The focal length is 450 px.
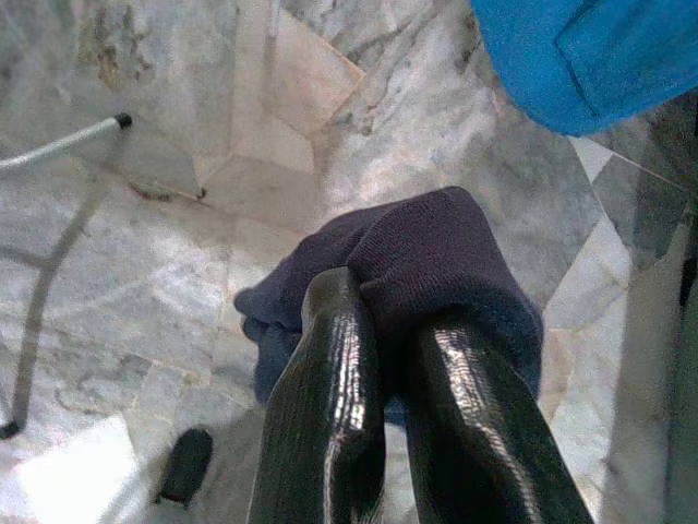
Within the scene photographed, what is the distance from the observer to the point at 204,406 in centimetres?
78.2

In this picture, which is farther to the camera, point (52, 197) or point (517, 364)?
point (52, 197)

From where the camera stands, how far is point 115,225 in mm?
800

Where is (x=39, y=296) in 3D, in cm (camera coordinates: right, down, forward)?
(-54.5, 6.1, 76.5)

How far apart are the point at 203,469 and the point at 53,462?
0.805ft

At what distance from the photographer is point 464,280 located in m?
0.072

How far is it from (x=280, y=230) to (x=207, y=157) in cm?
19.7

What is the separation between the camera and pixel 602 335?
92.3 cm

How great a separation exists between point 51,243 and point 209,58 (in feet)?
1.497

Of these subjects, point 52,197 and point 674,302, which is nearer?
point 52,197

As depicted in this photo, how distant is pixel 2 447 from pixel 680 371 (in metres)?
1.253

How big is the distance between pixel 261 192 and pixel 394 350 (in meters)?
0.807

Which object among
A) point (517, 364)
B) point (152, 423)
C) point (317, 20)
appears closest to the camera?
point (517, 364)

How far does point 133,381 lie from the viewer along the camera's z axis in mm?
770

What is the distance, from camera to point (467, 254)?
0.255ft

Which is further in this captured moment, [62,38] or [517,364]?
[62,38]

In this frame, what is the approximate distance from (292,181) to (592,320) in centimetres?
68.4

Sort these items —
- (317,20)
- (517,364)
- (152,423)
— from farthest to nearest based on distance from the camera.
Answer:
(317,20) > (152,423) > (517,364)

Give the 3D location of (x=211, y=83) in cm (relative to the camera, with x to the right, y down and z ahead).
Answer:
(-27.7, -34.9, 86.0)

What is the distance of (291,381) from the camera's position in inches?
2.50

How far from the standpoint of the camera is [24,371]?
0.746m

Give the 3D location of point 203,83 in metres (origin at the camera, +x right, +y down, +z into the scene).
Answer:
(-0.291, -0.348, 0.858)

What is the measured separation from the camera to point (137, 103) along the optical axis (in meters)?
0.834
